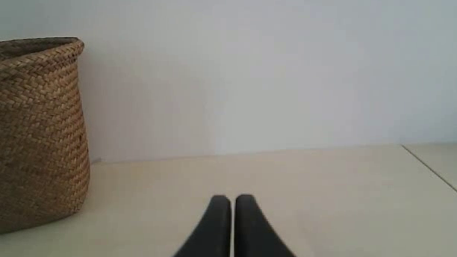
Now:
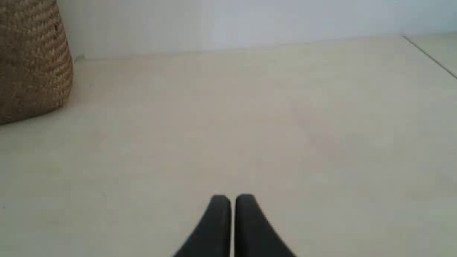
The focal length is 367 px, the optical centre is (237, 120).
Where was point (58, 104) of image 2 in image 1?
[73, 210]
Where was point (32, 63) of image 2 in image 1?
[55, 172]
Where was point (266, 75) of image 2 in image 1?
[273, 182]
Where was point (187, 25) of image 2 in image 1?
[199, 132]
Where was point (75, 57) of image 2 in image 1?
[92, 161]
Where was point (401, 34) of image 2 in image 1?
[401, 143]
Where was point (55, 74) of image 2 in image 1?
[74, 181]
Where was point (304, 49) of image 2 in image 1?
[309, 156]
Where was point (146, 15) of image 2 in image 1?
[162, 123]
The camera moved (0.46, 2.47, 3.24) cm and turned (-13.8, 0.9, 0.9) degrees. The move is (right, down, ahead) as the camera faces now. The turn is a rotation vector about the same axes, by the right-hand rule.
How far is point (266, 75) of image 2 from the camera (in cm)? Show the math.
In image 1: (273, 182)
Lens distortion: small
With the camera's turn undone = (273, 182) rotated by (13.8, -0.9, -0.9) degrees = (267, 92)
Parallax in y = 92 − 75 = 17 px
Pixels from centre = 92 − 120 = -28 px
Depth = (focal length × move down − pixels from centre × move ahead) / parallax = (367 × 2.47 − (-28) × 3.24) / 17 = (906.49 − (-90.72)) / 17 = 997.21 / 17 = 58.7 cm
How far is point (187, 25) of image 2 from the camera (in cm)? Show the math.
In image 1: (199, 132)
Lens distortion: small
With the camera's turn undone = (199, 132) rotated by (13.8, -0.9, -0.9) degrees = (192, 43)
Parallax in y = 43 − 25 = 18 px
Pixels from centre = 43 − 120 = -77 px
Depth = (focal length × move down − pixels from centre × move ahead) / parallax = (367 × 2.47 − (-77) × 3.24) / 18 = (906.49 − (-249.48)) / 18 = 1155.97 / 18 = 64.2 cm
